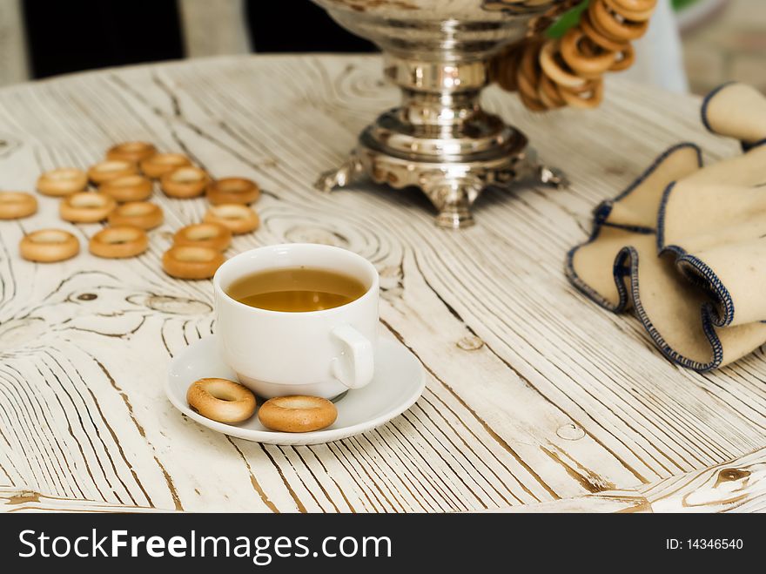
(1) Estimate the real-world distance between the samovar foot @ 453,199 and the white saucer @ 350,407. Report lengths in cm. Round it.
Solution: 32
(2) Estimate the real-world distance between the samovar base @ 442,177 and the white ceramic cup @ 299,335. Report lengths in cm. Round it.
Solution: 35
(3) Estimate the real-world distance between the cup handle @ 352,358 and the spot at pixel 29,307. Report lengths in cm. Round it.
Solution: 28
